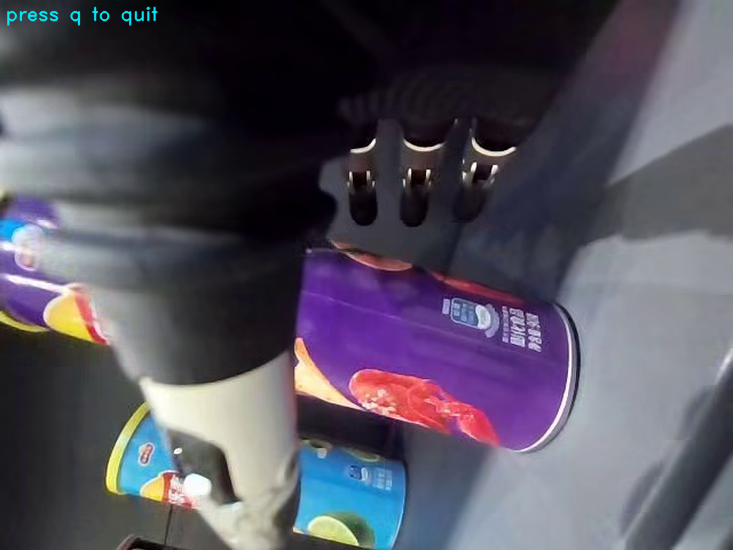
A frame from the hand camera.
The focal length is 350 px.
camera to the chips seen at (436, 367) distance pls 12.2 centimetres
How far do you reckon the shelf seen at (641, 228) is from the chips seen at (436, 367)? 8.1 centimetres
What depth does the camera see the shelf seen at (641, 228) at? 11.3 centimetres
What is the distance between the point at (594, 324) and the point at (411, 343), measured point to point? 6.6 centimetres
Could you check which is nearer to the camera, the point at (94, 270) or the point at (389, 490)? the point at (94, 270)
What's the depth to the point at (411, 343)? 12.1 centimetres
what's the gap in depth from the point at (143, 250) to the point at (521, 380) 7.4 centimetres
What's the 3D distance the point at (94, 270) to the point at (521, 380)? 12.6 centimetres
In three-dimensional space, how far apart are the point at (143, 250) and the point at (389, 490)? 27.6 centimetres
